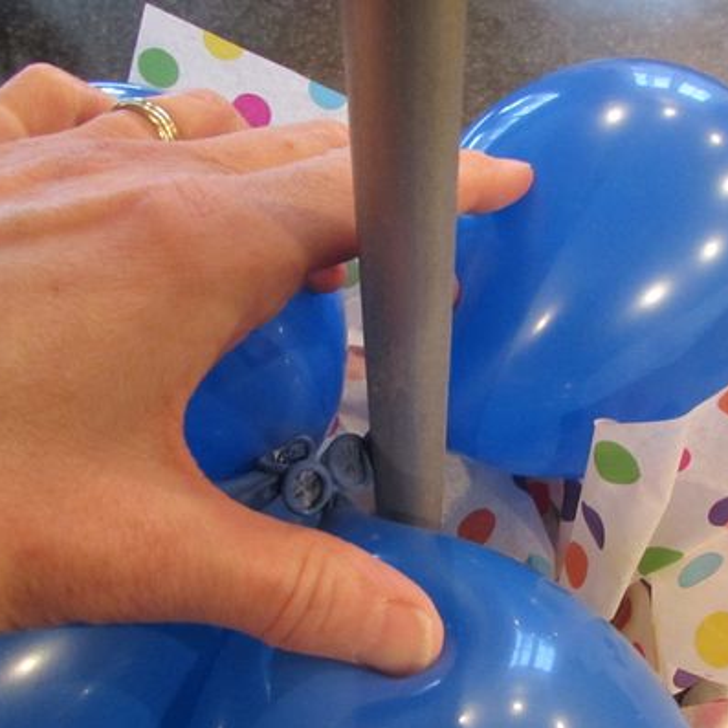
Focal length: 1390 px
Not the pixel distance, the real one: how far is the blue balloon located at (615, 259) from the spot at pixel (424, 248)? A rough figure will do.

108 millimetres

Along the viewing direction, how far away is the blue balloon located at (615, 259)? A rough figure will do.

356 millimetres

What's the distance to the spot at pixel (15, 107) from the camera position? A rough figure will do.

390 millimetres

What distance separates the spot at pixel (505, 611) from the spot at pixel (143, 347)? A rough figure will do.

99 millimetres

